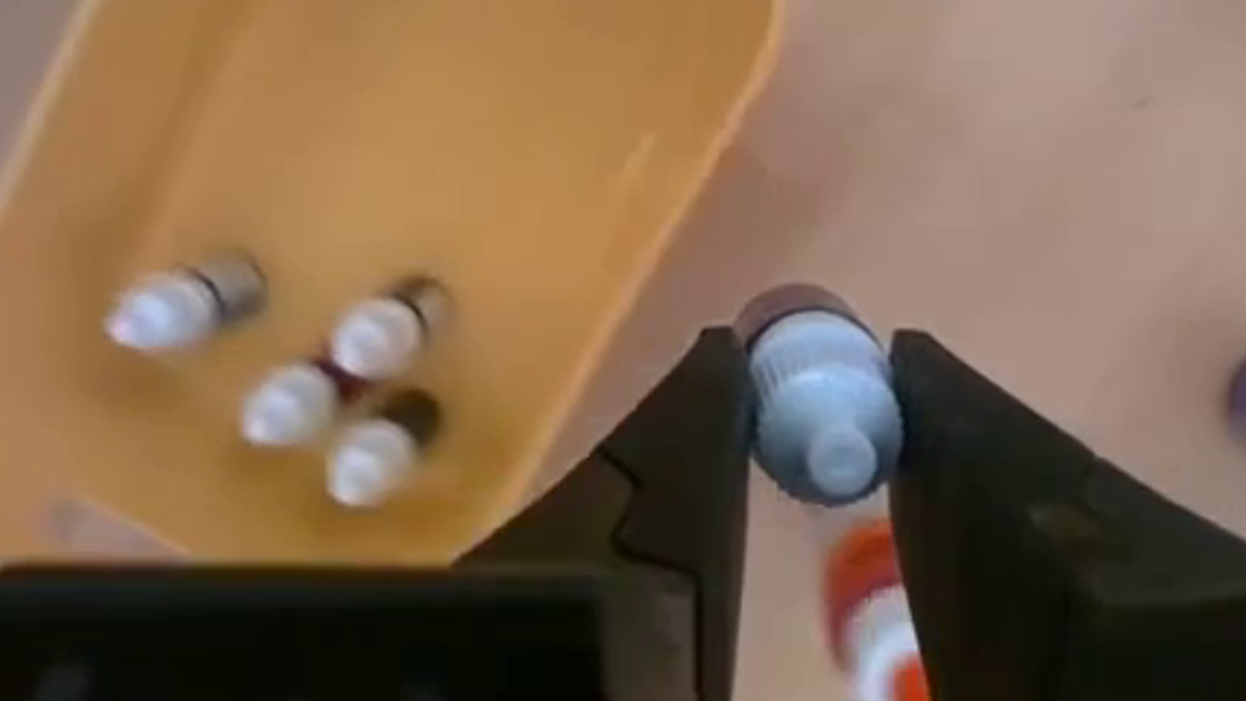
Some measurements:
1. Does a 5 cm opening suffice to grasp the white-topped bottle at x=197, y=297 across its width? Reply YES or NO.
YES.
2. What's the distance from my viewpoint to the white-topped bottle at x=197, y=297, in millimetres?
Somewhere near 238 mm.
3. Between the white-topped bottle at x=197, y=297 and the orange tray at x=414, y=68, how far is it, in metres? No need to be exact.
approx 0.08 m
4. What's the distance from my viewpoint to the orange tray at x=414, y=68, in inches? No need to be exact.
10 in.
